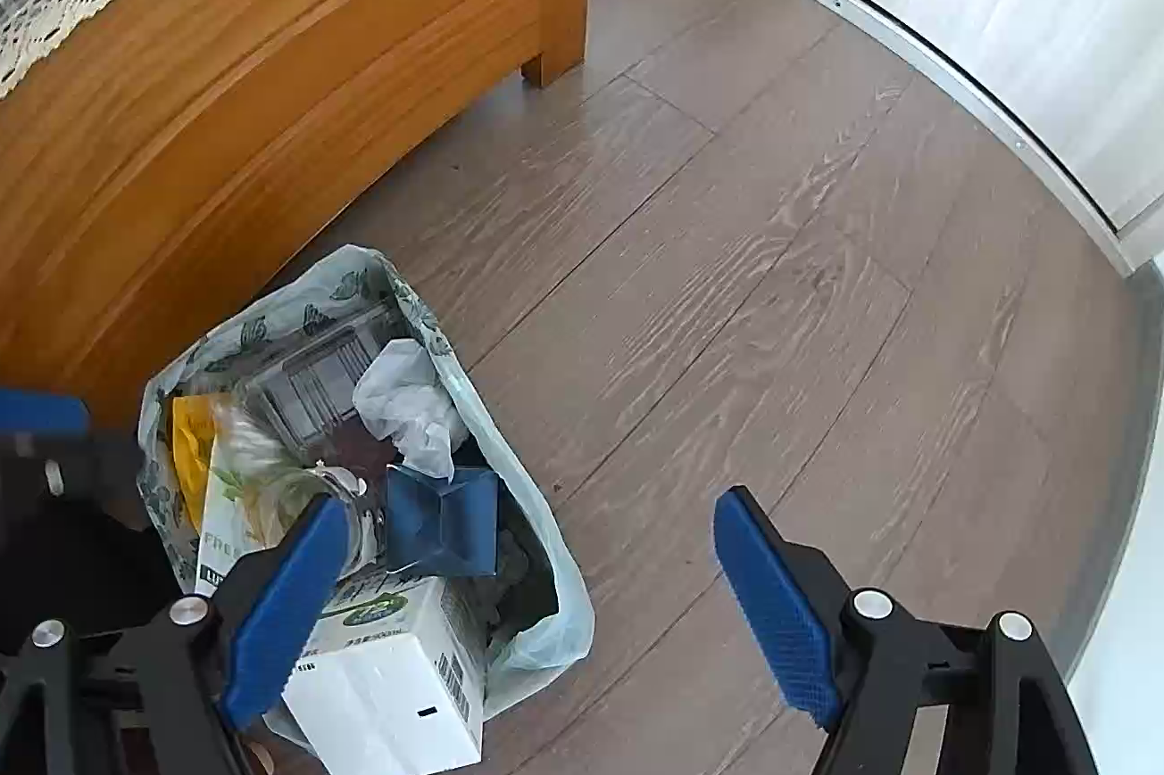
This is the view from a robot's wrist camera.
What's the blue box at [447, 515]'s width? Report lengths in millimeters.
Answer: 61 millimeters
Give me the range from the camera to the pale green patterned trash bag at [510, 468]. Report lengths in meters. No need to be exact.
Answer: 0.26 meters
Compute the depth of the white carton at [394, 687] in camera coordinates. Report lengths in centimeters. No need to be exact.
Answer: 19 centimeters
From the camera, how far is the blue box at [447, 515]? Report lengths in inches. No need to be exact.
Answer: 11 inches
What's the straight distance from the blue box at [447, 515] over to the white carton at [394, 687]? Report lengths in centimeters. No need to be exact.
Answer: 10 centimeters
